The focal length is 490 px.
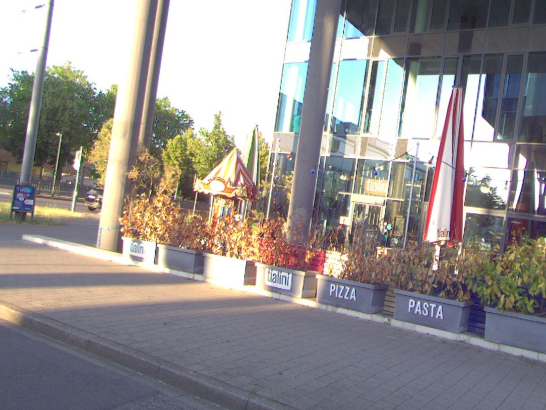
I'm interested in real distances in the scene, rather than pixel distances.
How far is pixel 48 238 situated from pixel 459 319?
1187 cm

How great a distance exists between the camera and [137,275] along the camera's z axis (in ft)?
30.3

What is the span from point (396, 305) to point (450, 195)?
4108 millimetres

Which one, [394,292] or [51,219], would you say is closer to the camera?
[394,292]

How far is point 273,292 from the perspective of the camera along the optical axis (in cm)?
806

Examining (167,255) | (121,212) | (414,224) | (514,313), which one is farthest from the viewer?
(414,224)

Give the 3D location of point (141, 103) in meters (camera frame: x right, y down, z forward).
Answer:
(-3.06, -2.32, 12.38)

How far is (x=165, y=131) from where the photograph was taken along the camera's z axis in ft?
248

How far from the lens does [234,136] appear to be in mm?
32401

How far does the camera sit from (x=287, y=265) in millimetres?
8344

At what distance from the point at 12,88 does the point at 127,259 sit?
230ft

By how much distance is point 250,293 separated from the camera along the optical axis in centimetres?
832

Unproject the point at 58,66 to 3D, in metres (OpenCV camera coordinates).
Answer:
(-29.97, -18.89, 76.20)

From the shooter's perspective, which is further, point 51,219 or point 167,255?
point 51,219

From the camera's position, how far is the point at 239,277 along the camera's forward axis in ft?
28.0

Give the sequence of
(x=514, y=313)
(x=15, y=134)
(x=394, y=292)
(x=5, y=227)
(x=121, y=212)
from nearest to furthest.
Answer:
(x=514, y=313)
(x=394, y=292)
(x=121, y=212)
(x=5, y=227)
(x=15, y=134)

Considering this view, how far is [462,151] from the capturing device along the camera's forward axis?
10197mm

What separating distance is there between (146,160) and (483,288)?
29.4 feet

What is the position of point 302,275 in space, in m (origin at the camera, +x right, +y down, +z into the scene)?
(0.47, 1.07, 7.72)

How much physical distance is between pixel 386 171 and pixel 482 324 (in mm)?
12319

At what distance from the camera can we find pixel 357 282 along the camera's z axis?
735 centimetres

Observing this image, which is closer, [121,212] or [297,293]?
[297,293]

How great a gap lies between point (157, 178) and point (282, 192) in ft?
10.5
